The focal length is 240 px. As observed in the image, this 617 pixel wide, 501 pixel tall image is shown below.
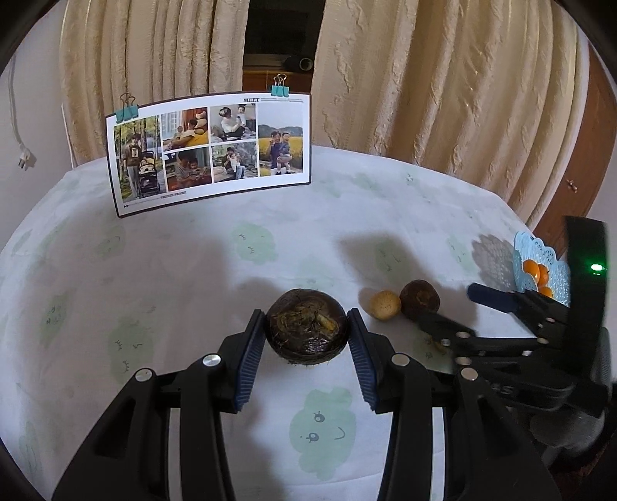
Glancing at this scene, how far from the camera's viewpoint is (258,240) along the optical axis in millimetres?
252

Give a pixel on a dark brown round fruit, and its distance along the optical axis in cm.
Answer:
(307, 328), 10.3 cm

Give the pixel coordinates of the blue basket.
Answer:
(540, 251)

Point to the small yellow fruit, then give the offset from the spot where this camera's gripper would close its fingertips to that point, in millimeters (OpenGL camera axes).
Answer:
(386,305), offset (67, -8, -57)

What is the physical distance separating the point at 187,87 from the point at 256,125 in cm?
33.0

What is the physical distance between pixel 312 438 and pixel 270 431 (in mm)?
28

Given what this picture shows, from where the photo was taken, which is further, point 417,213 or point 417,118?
point 417,118

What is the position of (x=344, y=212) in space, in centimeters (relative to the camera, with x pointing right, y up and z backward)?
(5.1, 5.6, -31.2)

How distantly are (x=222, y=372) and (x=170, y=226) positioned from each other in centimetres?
23.6

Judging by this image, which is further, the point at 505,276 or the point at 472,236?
the point at 472,236

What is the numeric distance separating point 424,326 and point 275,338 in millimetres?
119

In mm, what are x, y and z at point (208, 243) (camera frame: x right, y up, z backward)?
(-105, 11, -238)

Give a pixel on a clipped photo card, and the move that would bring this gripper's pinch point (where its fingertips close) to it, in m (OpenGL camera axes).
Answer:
[210,150], offset (-0.125, 0.171, -0.143)

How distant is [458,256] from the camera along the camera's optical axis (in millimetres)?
281

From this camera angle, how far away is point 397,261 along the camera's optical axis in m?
0.26

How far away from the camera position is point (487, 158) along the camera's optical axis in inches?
25.38

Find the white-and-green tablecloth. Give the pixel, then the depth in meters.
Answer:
(193, 270), 0.210 meters

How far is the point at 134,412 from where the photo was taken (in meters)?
0.04

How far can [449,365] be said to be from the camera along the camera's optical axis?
0.548 ft

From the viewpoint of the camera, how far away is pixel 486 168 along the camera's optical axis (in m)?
0.67

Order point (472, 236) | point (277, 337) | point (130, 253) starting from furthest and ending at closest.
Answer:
point (472, 236)
point (130, 253)
point (277, 337)

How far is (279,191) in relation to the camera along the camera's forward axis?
0.33m
